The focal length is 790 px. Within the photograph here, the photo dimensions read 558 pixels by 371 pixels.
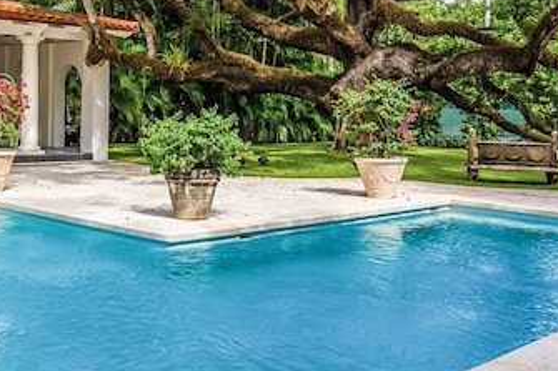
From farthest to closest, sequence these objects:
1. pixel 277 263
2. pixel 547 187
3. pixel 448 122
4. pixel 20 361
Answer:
pixel 448 122, pixel 547 187, pixel 277 263, pixel 20 361

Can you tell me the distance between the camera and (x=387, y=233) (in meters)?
11.7

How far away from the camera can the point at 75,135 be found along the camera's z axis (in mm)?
25645

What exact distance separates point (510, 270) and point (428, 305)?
2.19m

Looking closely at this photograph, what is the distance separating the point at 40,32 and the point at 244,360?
52.4 feet

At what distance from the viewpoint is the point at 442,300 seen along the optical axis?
314 inches

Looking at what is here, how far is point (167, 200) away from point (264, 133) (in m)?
19.4

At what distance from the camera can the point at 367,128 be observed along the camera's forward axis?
1407 centimetres

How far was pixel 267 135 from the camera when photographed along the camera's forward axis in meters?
32.4

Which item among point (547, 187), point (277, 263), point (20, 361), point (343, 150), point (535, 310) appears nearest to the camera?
point (20, 361)

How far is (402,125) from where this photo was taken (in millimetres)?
14342

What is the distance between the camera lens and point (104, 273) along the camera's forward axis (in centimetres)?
845

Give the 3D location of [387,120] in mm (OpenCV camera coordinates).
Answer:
(1894, -1154, 14089)

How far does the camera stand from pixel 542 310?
7.76 m

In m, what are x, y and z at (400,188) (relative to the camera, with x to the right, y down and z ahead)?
(2.38, 0.05, 15.91)

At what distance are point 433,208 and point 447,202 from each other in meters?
0.34

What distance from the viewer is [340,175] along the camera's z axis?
60.5 feet

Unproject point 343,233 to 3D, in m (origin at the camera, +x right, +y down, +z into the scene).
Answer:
(0.92, 0.69, 11.50)

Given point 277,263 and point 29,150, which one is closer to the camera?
point 277,263

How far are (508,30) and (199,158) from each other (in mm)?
28445

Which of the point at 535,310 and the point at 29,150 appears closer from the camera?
the point at 535,310

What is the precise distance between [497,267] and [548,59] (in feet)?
38.8

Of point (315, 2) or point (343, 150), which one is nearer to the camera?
point (315, 2)
